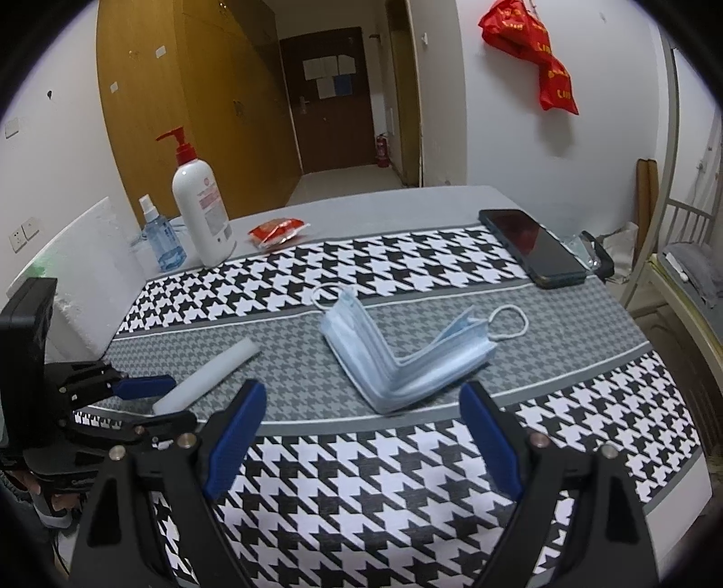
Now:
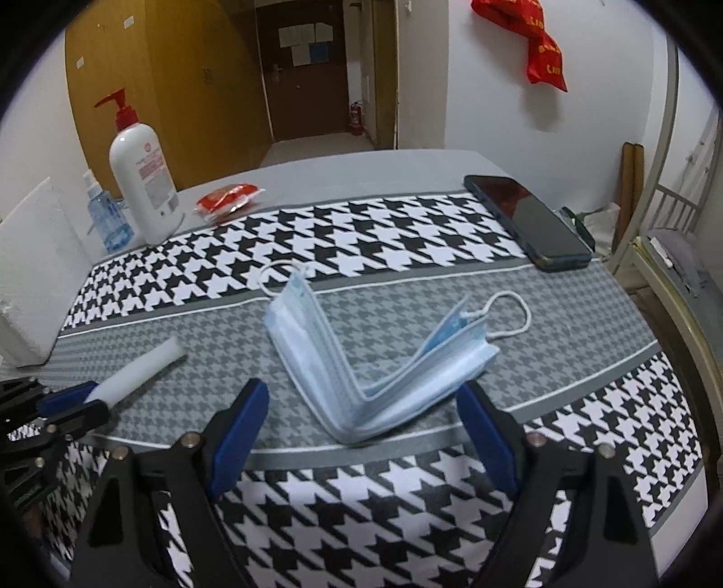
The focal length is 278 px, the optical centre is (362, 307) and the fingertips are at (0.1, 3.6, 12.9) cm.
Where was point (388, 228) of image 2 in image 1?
[415, 258]
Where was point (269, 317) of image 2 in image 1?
[324, 323]
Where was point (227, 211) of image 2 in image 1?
[279, 241]
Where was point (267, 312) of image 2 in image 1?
[322, 321]
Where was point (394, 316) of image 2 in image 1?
[419, 324]
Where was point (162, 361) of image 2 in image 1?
[242, 356]
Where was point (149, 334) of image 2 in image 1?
[215, 338]
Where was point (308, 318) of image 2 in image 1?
[357, 321]
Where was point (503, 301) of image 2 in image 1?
[506, 312]
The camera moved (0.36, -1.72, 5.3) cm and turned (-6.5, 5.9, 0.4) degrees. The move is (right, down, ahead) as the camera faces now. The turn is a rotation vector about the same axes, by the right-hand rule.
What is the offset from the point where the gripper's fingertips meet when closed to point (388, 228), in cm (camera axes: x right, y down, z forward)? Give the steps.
In image 1: (415, 258)
Lens distortion: small
With the camera's turn undone = (415, 258) rotated by (6.5, -5.9, -0.4) degrees = (386, 225)
Parallax in y = 225 - 228 = -3 px, too small to triangulate
Depth by eye ~ 23.6 cm
Right of the camera ~ 2.3 cm
Down from the camera ~ -7.0 cm
From the fingertips = (right, down, depth) - fingertips = (2.3, -7.0, 23.6) - (0.1, 3.6, 12.9) = (2.2, -10.6, 10.7) cm
Would the fingertips close on that exact spot? no
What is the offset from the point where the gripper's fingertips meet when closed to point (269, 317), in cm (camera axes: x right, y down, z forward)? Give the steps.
In image 1: (324, 323)
Lens distortion: too large to triangulate
Depth by eye ~ 15.6 cm
Right of the camera ~ -5.5 cm
Down from the camera ~ 0.5 cm
From the fingertips = (right, down, depth) - fingertips = (-5.5, 0.5, 15.6) - (0.1, 3.6, 12.9) = (-5.6, -3.1, 2.7) cm
Would the fingertips close on that exact spot? no
